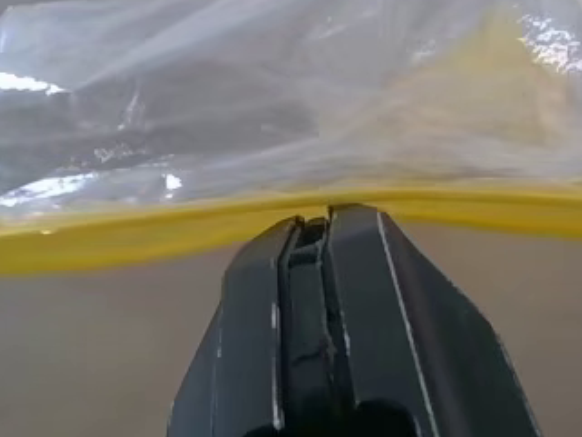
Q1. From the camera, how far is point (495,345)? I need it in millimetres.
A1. 68 millimetres

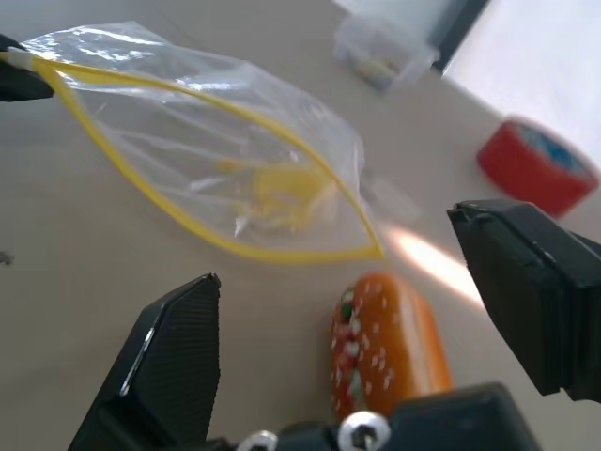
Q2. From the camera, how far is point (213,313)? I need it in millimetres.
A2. 101 millimetres

